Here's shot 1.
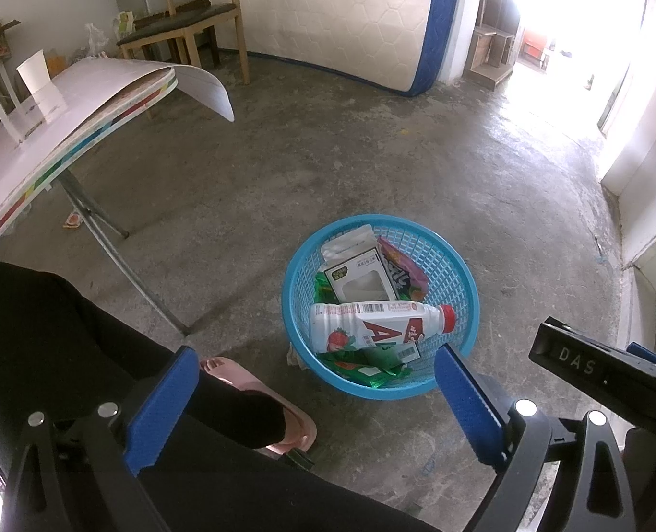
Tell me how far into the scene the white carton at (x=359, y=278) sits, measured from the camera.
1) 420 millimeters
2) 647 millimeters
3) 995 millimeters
1
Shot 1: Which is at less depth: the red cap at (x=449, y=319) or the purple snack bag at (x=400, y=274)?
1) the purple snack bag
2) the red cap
2
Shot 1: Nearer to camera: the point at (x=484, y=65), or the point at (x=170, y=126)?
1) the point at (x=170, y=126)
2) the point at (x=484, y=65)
1
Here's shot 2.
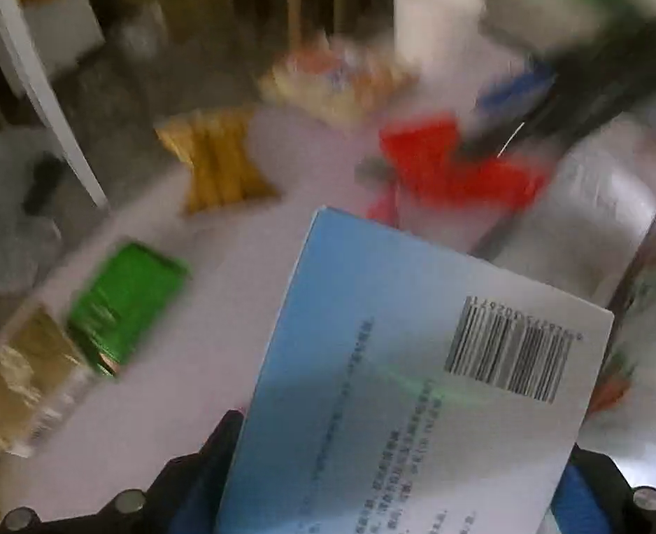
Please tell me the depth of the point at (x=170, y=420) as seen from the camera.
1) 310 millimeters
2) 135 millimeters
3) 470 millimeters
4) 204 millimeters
4
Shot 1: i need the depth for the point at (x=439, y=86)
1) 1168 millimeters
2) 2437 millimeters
1
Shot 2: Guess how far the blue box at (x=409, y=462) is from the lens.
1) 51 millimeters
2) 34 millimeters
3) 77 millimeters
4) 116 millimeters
3
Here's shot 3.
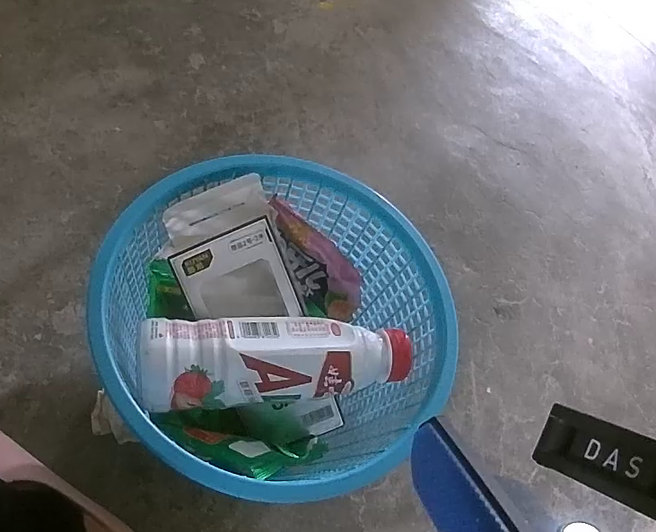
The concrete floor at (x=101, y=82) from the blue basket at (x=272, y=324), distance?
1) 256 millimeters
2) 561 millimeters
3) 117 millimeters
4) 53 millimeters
2
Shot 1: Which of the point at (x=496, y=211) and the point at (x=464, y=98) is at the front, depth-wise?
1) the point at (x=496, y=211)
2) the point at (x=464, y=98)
1
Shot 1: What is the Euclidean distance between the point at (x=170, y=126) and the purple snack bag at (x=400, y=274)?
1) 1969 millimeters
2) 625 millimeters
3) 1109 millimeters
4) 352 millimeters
3
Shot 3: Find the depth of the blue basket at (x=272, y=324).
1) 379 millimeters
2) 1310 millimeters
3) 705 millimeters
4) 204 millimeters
1
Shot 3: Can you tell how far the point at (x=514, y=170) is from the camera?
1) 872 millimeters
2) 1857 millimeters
1
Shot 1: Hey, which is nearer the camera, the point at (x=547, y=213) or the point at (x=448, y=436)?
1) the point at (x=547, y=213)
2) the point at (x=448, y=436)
2
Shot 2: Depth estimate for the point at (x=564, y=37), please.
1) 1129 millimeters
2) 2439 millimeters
1
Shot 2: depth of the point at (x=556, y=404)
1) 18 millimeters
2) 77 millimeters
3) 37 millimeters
2
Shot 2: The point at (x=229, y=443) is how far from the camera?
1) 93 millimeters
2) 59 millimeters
1
